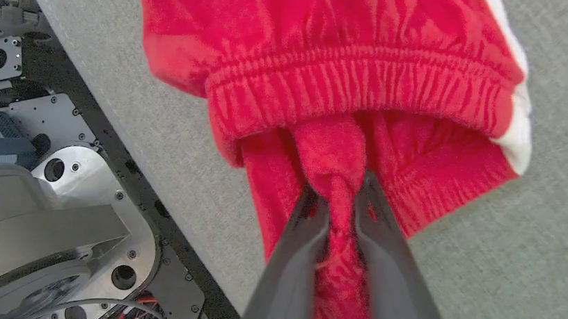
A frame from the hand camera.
Prompt: Say whether the spot at pixel (x=564, y=72) sits closer to the lens than the spot at pixel (x=14, y=80) does.
Response: Yes.

Prompt: i need the depth for the spot at pixel (x=541, y=158)
Give it in centimetres. Roughly is fine. Use a full sentence.
Response: The camera sees the spot at pixel (x=541, y=158) at a depth of 11 centimetres.

Prompt: what is distance of the spot at pixel (x=511, y=232) to the camera
Give it in centimetres. Roughly is fine. Use a full sentence.
Response: The image puts the spot at pixel (x=511, y=232) at a depth of 12 centimetres.

Prompt: Tell me how far into the scene the spot at pixel (x=525, y=258) sits, measured from the camera. Give it in centimetres. Roughly is fine. Use a full sentence.
Response: Relative to the camera, the spot at pixel (x=525, y=258) sits at a depth of 12 centimetres.

Prompt: Depth estimate for the spot at pixel (x=468, y=254), please. Give it in centimetres. Roughly is fine. Use a full sentence.
Response: The distance between the camera and the spot at pixel (x=468, y=254) comes out to 13 centimetres.

Prompt: Let me know the depth of the spot at pixel (x=503, y=306). Give it in centimetres. Roughly is fine. Use a full sentence.
Response: The spot at pixel (x=503, y=306) lies at roughly 12 centimetres from the camera.

